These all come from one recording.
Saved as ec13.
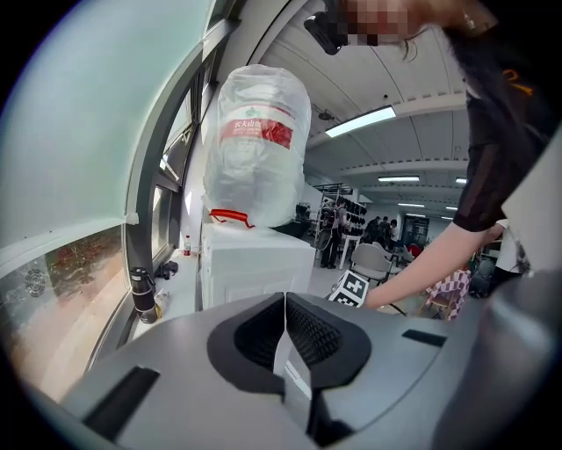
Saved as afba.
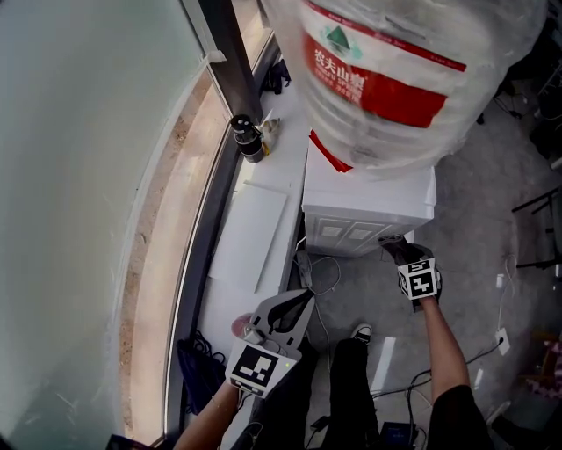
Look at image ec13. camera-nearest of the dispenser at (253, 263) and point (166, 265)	The dispenser at (253, 263)
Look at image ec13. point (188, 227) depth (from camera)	132.2 cm
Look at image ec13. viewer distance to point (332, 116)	187.0 cm
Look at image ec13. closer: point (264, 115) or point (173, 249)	Point (264, 115)
